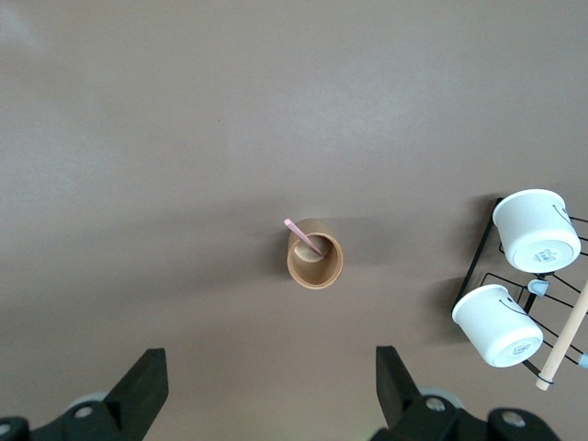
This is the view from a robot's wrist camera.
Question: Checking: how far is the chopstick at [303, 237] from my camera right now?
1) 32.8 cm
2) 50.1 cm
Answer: 2

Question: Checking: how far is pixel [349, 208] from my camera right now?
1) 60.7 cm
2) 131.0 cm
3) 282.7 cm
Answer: 1

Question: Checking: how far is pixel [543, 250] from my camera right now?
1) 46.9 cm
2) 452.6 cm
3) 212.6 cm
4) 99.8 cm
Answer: 1

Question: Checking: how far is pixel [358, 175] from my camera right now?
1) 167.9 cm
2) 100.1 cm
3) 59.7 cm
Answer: 3

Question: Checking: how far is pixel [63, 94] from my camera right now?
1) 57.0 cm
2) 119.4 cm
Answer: 1

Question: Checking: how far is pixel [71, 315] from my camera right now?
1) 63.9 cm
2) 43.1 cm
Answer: 1

